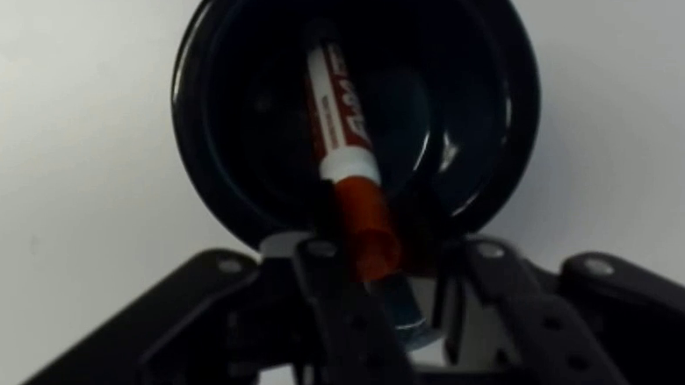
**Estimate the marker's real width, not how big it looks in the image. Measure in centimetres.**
1.6 centimetres.

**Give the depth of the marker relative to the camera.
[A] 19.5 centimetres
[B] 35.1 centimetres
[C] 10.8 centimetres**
[A]

